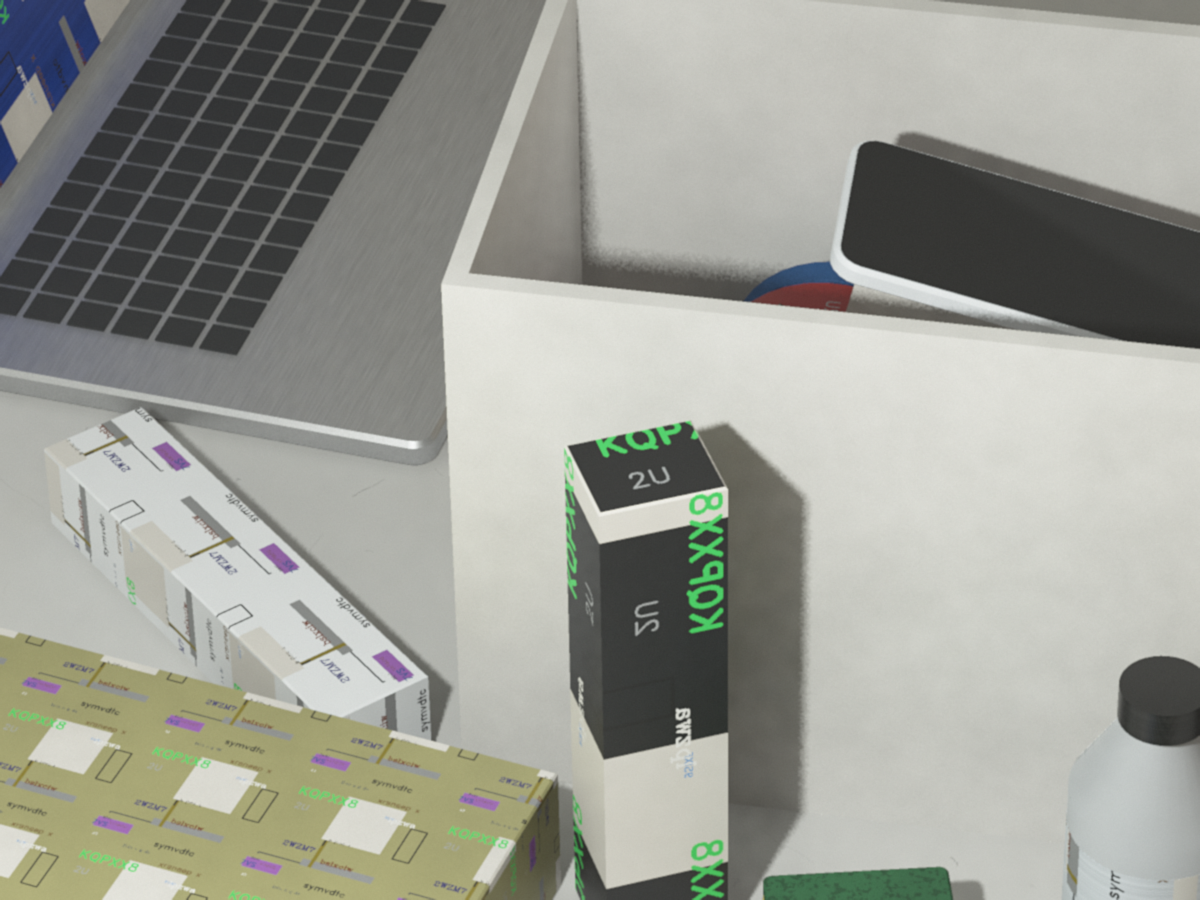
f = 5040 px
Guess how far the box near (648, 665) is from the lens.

Roughly 1.68 metres from the viewpoint.

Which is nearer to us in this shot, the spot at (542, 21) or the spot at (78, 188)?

the spot at (542, 21)

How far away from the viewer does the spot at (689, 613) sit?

Looks like 1.67 metres.

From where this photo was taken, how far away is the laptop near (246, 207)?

2.09 metres, roughly.

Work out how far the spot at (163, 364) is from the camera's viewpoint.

I'd say 2.01 metres.

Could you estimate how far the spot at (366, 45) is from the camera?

Estimated at 2.19 metres.

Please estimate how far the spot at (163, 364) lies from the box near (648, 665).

0.40 metres

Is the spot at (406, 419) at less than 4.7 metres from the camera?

Yes.

